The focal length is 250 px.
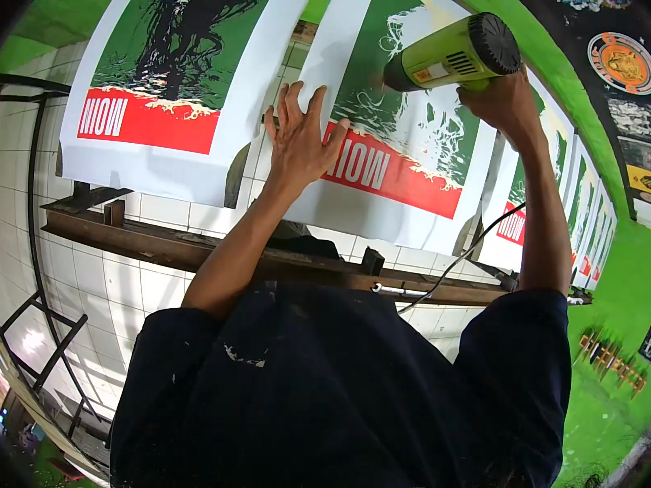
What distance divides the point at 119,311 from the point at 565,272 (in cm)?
191.3

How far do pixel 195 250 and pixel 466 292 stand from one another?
594mm

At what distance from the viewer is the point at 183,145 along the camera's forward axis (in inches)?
13.20

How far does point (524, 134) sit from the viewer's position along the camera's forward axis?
183 millimetres

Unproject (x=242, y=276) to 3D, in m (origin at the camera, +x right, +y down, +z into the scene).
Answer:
(-0.104, 0.041, 0.302)

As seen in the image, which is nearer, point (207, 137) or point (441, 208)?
point (207, 137)

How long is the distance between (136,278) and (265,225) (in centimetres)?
131.4

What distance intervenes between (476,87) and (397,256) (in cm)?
128.7

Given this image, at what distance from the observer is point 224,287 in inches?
11.00

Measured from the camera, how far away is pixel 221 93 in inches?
12.63

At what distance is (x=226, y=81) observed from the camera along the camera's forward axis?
315 millimetres

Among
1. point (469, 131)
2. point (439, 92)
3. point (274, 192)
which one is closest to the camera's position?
point (274, 192)

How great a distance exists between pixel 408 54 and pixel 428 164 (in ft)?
0.793

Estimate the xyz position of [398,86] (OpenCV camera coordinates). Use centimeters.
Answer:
(10.8, -23.7, 31.1)

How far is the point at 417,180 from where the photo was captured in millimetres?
448

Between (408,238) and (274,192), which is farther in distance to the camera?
(408,238)

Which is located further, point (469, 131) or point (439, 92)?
point (469, 131)

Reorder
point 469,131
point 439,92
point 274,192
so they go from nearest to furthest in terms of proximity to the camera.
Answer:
point 274,192, point 439,92, point 469,131

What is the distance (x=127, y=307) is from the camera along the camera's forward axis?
1167mm

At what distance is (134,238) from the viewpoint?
1.117 feet

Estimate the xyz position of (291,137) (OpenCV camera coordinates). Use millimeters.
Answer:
(-46, -143, 313)

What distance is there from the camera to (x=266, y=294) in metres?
0.292

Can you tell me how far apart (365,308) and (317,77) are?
1.194ft
